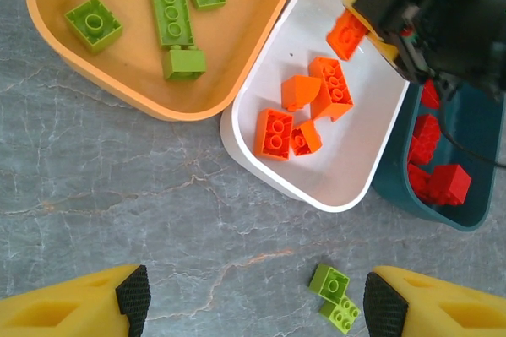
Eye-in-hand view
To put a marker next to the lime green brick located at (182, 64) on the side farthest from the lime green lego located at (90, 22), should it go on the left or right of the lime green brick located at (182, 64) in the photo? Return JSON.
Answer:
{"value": "right"}
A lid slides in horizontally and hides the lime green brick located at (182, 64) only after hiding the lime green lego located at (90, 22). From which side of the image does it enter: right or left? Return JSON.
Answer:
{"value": "left"}
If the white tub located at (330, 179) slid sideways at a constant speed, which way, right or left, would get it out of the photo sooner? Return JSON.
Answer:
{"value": "right"}
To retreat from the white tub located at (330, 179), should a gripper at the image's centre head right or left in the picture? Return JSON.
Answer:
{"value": "left"}
